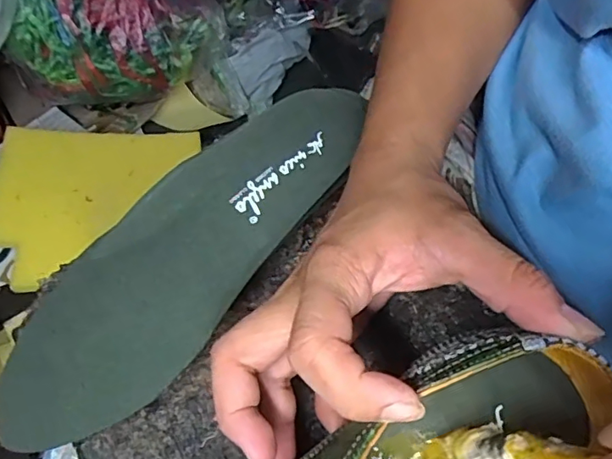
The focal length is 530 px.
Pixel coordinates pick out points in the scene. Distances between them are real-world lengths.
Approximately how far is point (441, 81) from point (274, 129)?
0.110 m

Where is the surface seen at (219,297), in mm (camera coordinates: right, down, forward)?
(-48, 38, 291)

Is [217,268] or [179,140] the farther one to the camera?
[179,140]

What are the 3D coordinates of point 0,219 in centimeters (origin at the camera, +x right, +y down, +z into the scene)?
(-38.6, -1.2, 66.5)

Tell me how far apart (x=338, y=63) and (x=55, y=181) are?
48.4cm

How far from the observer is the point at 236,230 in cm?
30.8

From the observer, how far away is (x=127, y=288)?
30.2cm

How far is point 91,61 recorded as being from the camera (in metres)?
0.722

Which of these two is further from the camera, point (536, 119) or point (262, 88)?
point (262, 88)

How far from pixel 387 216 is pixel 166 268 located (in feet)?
0.471

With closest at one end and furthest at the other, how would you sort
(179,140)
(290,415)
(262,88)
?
(290,415) < (179,140) < (262,88)

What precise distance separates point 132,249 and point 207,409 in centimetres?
10.2

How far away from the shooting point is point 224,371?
0.224 metres

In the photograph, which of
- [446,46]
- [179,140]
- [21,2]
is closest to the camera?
[446,46]

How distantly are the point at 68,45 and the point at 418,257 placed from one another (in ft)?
2.150

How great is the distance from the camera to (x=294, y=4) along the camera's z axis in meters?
0.881

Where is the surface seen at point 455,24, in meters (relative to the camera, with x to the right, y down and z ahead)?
(0.080, -0.111, 0.288)

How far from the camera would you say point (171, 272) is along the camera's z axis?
30.3 cm

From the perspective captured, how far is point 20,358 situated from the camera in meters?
0.299

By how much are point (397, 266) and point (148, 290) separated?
15.2 cm

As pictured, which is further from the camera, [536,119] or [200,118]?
[200,118]

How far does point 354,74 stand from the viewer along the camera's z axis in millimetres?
884

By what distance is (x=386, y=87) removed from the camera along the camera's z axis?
28.3cm
